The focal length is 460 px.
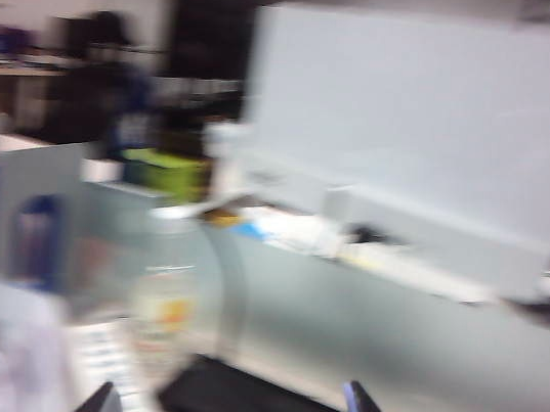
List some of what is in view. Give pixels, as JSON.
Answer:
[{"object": "water bottle", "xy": [166, 315]}]

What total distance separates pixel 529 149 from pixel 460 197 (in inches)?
3.91

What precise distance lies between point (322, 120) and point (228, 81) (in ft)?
11.387

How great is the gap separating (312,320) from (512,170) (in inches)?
12.35

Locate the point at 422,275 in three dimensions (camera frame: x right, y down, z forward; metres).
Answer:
(0.201, 0.095, 0.637)

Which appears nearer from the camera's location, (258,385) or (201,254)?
(258,385)

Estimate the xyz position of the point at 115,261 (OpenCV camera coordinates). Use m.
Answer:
(-0.236, 0.082, 0.691)

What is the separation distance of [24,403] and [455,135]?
57.5 centimetres

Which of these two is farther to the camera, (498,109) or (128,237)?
(128,237)

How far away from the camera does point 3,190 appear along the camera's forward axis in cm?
54.7

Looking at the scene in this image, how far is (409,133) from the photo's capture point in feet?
2.132

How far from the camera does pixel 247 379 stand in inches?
22.62

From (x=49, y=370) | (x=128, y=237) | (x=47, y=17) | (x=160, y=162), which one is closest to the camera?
(x=49, y=370)

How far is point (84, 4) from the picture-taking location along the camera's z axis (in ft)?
12.435

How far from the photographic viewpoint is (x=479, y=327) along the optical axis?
51.1 cm

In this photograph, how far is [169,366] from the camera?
570 millimetres

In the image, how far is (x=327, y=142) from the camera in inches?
28.70

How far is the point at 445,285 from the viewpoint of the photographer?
0.620m
